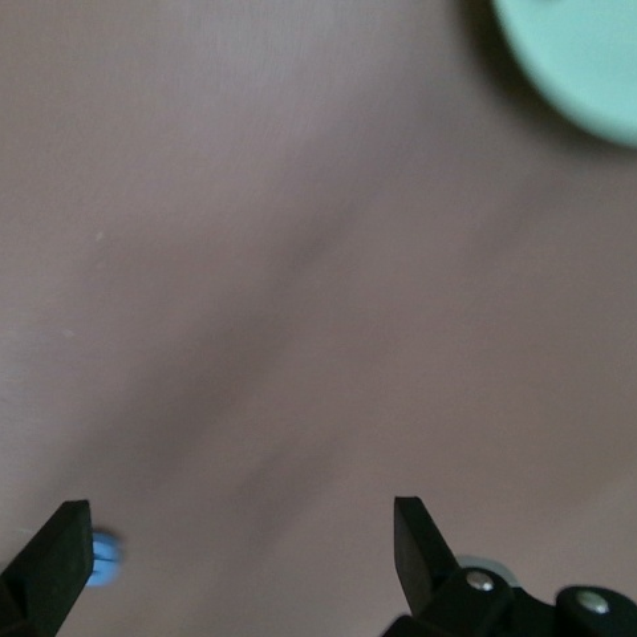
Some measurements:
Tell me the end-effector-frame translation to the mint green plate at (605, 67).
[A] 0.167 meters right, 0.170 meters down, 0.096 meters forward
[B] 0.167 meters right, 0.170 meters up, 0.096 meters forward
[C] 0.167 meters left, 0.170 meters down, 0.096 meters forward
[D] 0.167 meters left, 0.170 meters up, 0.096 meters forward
B
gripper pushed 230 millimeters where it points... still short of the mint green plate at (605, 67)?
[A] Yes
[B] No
B
